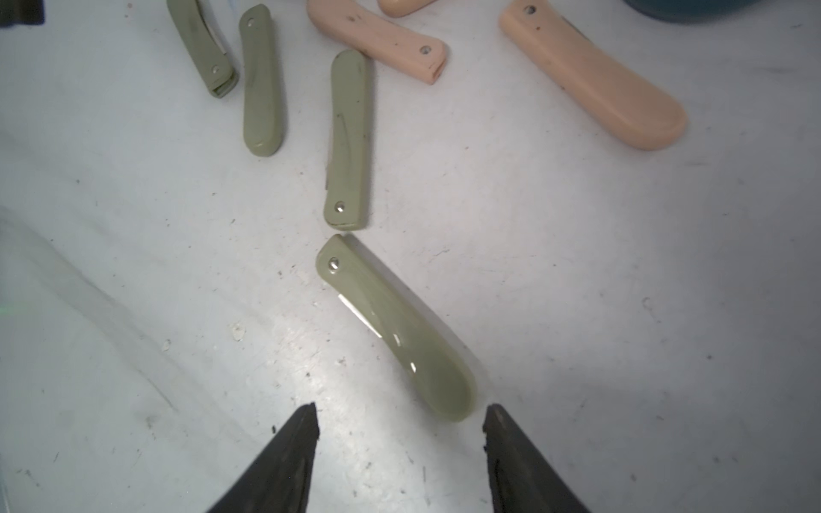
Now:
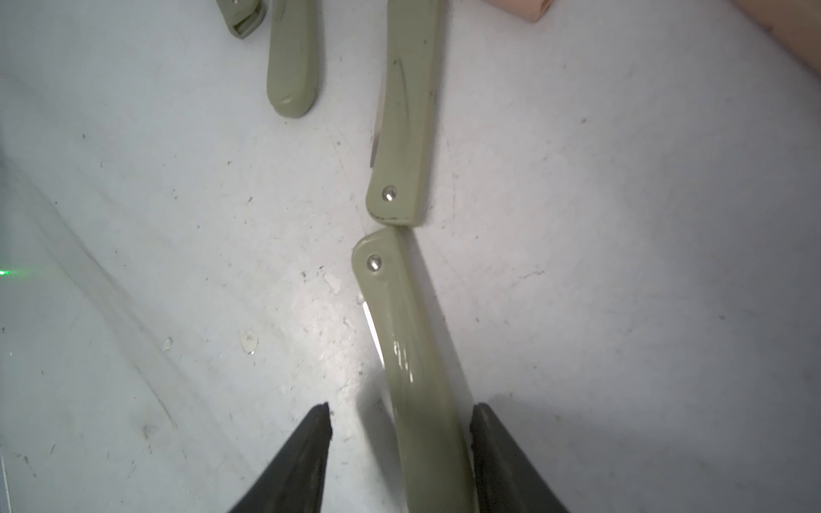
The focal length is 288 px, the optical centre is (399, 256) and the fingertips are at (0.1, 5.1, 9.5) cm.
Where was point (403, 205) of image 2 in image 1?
[350, 214]
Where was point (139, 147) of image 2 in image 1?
[132, 187]
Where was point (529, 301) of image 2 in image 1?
[441, 271]
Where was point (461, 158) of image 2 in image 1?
[389, 178]
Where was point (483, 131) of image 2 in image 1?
[403, 158]
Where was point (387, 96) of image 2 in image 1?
[334, 138]
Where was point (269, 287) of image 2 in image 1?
[252, 287]
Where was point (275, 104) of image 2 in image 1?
[250, 147]
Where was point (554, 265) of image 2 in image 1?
[455, 245]
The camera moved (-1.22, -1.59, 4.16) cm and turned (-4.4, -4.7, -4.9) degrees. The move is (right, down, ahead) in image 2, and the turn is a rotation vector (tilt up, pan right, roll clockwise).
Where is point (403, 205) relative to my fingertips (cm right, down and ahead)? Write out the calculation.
Same point in image 1: (350, 214)
Lens distortion: small
With the camera's turn undone = (350, 214) rotated by (4.4, 4.7, 4.9) degrees = (378, 189)
Disparity in x = 378 − 403 = -25 px
Pixels from centre = 378 − 399 = -21 px
Depth = (focal length × move right − pixels from centre × move ahead) ÷ disparity = (288 × (-1.22) − (-21) × 4.16) ÷ (-25) = (-351.36 − (-87.36)) ÷ (-25) = -264 ÷ (-25) = 10.6 cm
Right of the camera = (x − centre x) × depth ÷ focal length = (403 − 399) × 10.6 ÷ 288 = 0.1 cm
Down from the camera = (y − centre y) × depth ÷ focal length = (205 − 256) × 10.6 ÷ 288 = -1.9 cm
From the fingertips = (right, down, depth) − fingertips = (0.1, -1.9, 10.6) − (0.1, 5.1, 9.5) = (0.0, -7.0, 1.1) cm
Is that point where the fingertips would close? no
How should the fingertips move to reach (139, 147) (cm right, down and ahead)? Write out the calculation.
Same point in image 1: (132, 187)
Lens distortion: small
With the camera's turn undone = (132, 187) rotated by (4.4, 4.7, 4.9) degrees = (175, 148)
Disparity in x = 175 − 139 = 36 px
Pixels from centre = 175 − 399 = -224 px
Depth = (focal length × move right − pixels from centre × move ahead) ÷ disparity = (288 × (-1.22) − (-224) × 4.16) ÷ 36 = (-351.36 − (-931.84)) ÷ 36 = 580.48 ÷ 36 = 16.1 cm
Right of the camera ≈ -14.6 cm
Down from the camera ≈ -5.7 cm
From the fingertips = (right, down, depth) − fingertips = (-14.6, -5.7, 16.1) − (0.1, 5.1, 9.5) = (-14.7, -10.8, 6.6) cm
Is that point where the fingertips would close? no
